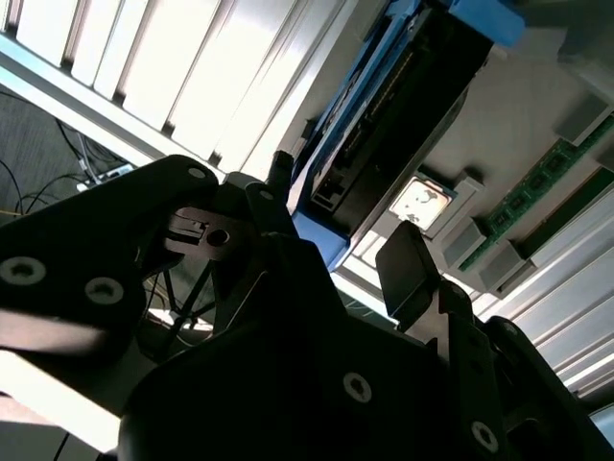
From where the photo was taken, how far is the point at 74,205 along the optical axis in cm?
7.7

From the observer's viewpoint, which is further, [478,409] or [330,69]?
[330,69]

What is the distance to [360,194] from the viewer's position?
0.419ft

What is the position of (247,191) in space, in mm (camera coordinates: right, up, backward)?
(-17, 11, -110)

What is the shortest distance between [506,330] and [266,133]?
0.688 feet

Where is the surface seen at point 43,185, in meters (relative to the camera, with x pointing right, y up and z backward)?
(-0.880, 0.144, -1.261)

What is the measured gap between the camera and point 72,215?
0.244 ft

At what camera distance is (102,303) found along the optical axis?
62 mm

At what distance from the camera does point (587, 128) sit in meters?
0.23

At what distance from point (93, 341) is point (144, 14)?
0.25 m

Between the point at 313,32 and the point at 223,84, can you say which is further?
the point at 223,84

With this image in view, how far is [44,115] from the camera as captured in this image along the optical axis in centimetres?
114.4

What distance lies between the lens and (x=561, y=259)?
297mm

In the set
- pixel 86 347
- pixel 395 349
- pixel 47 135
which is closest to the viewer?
pixel 86 347

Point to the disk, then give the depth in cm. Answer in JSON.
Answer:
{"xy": [393, 126], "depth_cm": 11.9}

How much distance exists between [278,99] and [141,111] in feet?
0.34

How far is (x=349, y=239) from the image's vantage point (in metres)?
0.13

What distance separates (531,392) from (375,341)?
0.166 feet
